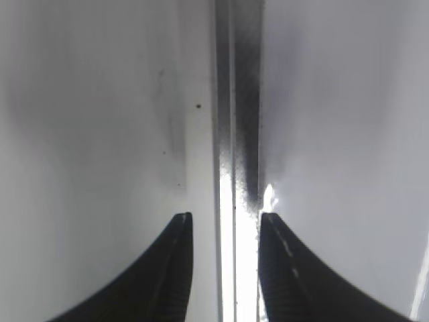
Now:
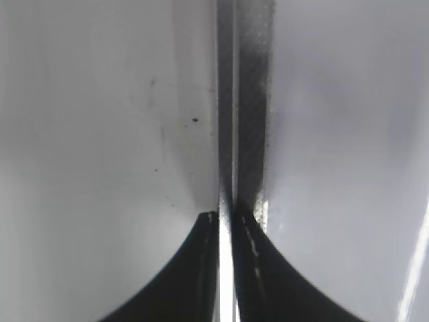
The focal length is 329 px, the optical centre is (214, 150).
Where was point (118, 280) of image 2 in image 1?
[131, 252]
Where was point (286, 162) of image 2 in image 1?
[278, 143]
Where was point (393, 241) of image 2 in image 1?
[376, 217]
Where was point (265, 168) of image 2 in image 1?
[260, 149]
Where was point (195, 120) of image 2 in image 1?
[198, 106]
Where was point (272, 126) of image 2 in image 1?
[265, 111]
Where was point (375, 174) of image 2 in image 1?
[358, 154]
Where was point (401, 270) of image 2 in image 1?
[385, 244]
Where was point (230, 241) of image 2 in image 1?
[230, 216]
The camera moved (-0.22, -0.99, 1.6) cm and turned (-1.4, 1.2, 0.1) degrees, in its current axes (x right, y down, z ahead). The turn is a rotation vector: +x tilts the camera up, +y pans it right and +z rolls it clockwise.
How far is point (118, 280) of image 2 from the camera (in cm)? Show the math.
In image 1: (131, 252)
Lens distortion: small
Corrected for the turn = (131, 252) rotated by (1.4, -1.2, -0.1) degrees = (124, 244)
Disparity in y = 244 - 280 = -36 px
Pixels from centre = 244 - 150 = 94 px
Depth = (focal length · move down - pixels from centre · move ahead) / disparity = (329 · (-0.99) - 94 · 1.6) / (-36) = (-325.71 - 150.4) / (-36) = -476.11 / (-36) = 13.2 cm
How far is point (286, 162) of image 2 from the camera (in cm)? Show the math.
In image 1: (278, 143)
Lens distortion: small
Corrected for the turn = (278, 143) rotated by (1.4, -1.2, -0.1) degrees = (271, 135)
Disparity in y = 135 - 162 = -27 px
Pixels from centre = 135 - 150 = -15 px
Depth = (focal length · move down - pixels from centre · move ahead) / disparity = (329 · (-0.99) - (-15) · 1.6) / (-27) = (-325.71 - (-24)) / (-27) = -301.71 / (-27) = 11.2 cm
